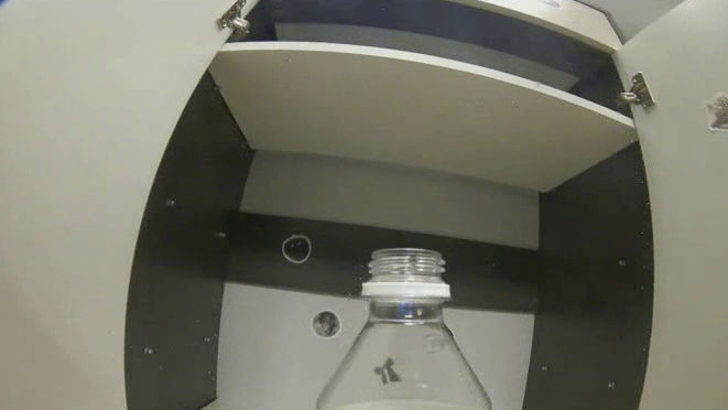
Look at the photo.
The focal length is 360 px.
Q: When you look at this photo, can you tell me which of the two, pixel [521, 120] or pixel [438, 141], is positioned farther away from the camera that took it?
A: Pixel [438, 141].
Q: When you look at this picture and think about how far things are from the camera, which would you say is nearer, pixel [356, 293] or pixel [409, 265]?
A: Pixel [409, 265].
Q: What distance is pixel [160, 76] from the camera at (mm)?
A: 226 mm.
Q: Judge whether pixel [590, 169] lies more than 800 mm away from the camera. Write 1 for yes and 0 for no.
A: 0
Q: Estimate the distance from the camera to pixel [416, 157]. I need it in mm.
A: 524 mm.
